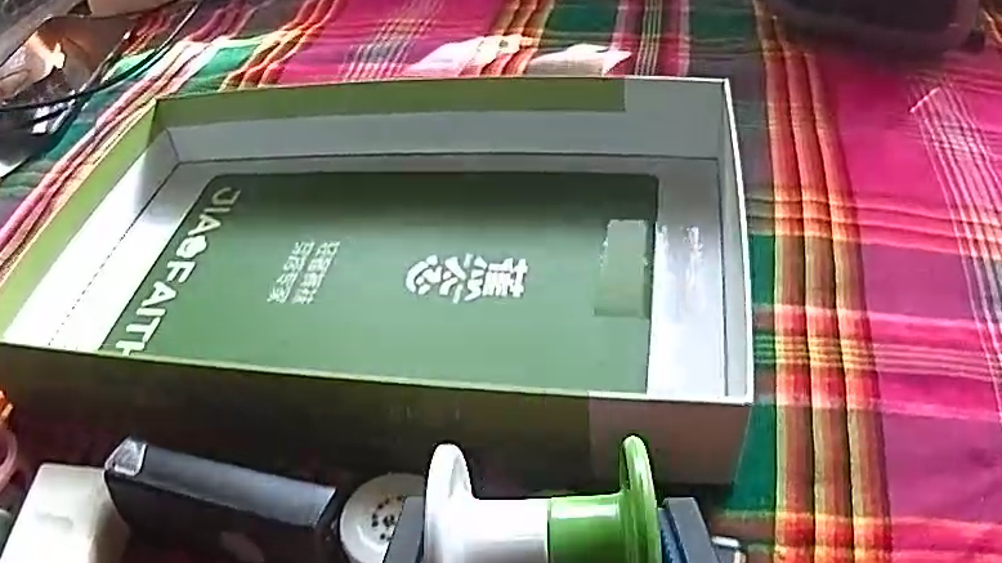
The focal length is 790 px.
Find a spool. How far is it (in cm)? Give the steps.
Pixel: (557, 554)
Edge pixels: (424, 560), (658, 550)
Size in pixels = √((658 - 424)² + (560 - 550)²) = 234 px
Actual size ≈ 3.0 cm
Distance = focal length × actual size / size in pixels = 790 × 3.0 / 234 = 10.1 cm
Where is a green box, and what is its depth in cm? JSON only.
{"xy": [356, 276], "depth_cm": 26.4}
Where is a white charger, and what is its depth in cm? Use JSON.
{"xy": [63, 554], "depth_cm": 17.2}
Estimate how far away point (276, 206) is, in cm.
29.5
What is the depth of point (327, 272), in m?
0.266
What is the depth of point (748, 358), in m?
0.183
